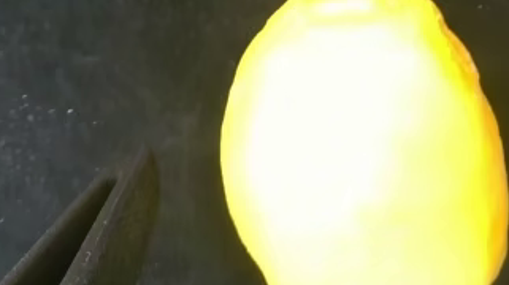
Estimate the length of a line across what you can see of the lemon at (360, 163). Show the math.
Actual size: about 5.3 cm
Edges: (226, 186), (499, 141)
Size in the image = sqrt((499 - 226)^2 + (186 - 141)^2) = 277 px
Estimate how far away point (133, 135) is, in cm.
14.5
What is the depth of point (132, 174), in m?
0.11
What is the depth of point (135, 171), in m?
0.11
